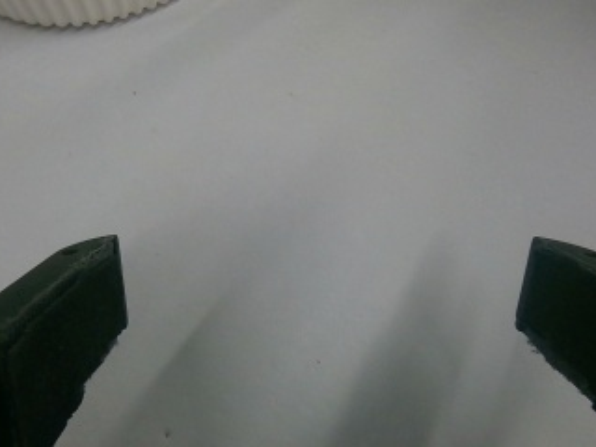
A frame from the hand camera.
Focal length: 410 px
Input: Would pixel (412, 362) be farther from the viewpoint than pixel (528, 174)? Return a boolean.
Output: False
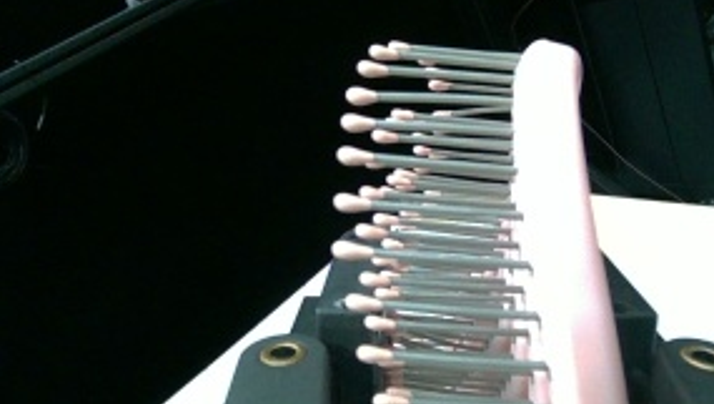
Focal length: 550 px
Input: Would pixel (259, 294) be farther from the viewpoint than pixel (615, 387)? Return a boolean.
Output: True
